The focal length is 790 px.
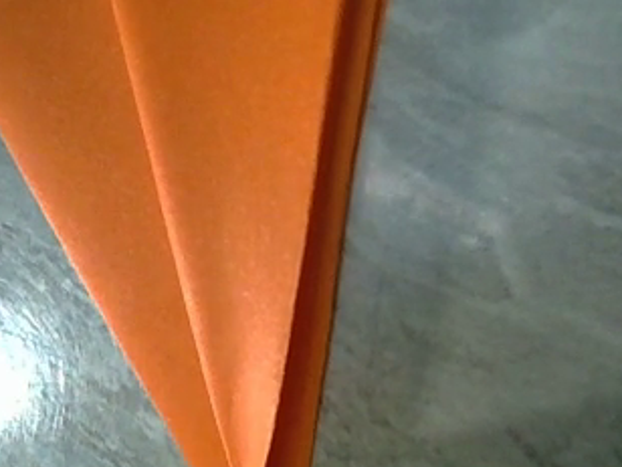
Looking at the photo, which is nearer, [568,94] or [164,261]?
[568,94]

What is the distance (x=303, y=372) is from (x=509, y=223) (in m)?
0.029

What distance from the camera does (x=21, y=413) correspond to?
0.402 feet

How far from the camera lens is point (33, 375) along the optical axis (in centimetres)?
11.6

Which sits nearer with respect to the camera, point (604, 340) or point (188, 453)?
point (604, 340)

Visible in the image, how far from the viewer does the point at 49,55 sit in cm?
8.9

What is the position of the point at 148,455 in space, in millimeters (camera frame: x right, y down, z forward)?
(-22, 30, 105)

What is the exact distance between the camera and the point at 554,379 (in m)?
0.066

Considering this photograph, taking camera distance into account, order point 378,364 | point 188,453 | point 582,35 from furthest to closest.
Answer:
point 188,453, point 378,364, point 582,35

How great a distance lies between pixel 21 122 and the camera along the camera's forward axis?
0.316ft

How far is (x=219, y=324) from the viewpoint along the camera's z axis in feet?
0.279

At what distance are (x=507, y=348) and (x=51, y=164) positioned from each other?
0.193ft

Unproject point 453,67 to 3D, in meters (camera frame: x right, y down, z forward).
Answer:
(0.011, -0.013, 0.062)

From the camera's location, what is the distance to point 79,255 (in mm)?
98

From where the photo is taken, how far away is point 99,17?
0.082 m

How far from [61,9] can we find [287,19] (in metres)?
0.032

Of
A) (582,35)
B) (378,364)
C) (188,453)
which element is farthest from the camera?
(188,453)

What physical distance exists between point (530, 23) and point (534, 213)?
0.014 metres

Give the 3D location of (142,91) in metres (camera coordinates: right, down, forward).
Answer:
(-0.018, -0.015, 0.081)

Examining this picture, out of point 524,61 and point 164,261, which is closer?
point 524,61

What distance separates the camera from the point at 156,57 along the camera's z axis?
7.8cm
